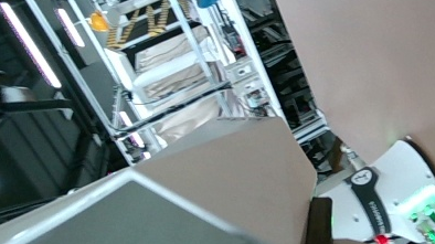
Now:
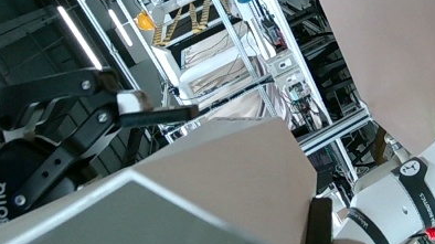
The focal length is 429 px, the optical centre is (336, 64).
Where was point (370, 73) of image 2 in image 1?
[327, 83]
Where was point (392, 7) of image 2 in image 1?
[349, 20]
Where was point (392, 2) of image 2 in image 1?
[349, 16]
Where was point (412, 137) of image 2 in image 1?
[366, 146]
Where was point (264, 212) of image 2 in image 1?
moved
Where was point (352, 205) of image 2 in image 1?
hidden
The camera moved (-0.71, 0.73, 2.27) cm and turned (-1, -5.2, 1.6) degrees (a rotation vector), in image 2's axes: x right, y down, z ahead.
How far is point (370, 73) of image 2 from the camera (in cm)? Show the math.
In image 1: (327, 83)
Lens distortion: small
Without the rotation = (327, 83) rotated by (1, 5.2, -1.6) degrees = (366, 75)
Parallax in x = 366 − 370 = -4 px, too small to triangulate
Depth ≈ 123.1 cm
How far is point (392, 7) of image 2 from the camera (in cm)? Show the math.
In image 1: (349, 20)
Lens distortion: small
Without the rotation = (349, 20) rotated by (1, 5.2, -1.6) degrees = (387, 11)
Parallax in x = 387 − 392 = -5 px, too small to triangulate
Depth ≈ 84.1 cm
